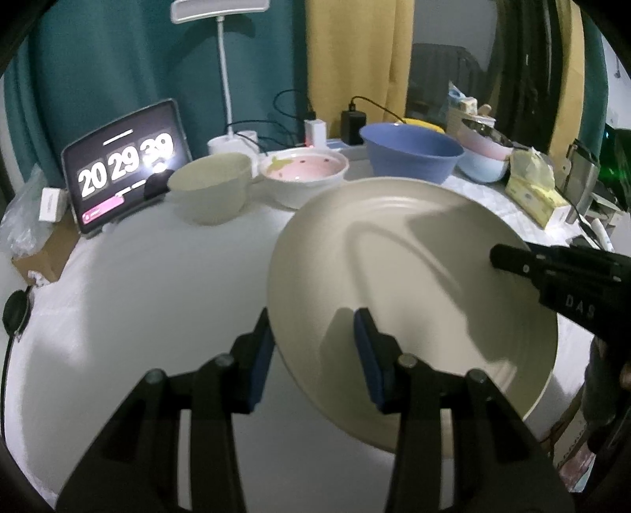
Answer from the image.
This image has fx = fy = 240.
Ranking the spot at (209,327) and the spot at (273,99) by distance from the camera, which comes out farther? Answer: the spot at (273,99)
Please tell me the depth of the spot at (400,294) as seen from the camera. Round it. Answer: 14 cm
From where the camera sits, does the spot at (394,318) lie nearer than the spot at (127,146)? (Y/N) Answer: Y
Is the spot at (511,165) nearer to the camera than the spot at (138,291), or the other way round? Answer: the spot at (138,291)
